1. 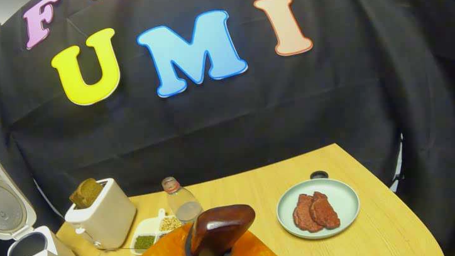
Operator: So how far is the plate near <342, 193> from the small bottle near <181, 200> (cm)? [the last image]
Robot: 38.9cm
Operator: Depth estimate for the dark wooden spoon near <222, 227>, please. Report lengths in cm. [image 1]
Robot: Roughly 8.3cm from the viewpoint.
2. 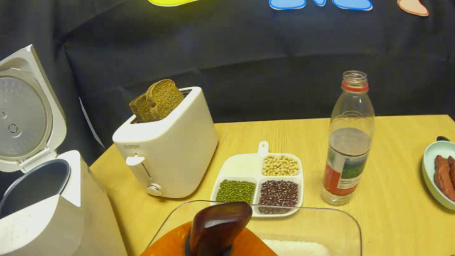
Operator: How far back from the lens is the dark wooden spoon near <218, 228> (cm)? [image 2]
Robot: 8.3cm from the camera.
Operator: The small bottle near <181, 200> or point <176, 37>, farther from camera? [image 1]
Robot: Point <176, 37>, I'd say.
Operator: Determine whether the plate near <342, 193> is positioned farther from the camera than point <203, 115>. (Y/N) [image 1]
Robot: N
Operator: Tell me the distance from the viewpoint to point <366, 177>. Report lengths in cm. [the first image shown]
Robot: About 45.8cm from the camera.
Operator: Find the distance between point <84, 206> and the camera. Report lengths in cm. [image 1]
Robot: It's roughly 42.7cm from the lens.
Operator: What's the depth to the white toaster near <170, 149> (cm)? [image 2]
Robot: Roughly 31.6cm.
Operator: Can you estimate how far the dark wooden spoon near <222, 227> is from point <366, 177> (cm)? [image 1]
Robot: Estimated: 55.6cm.
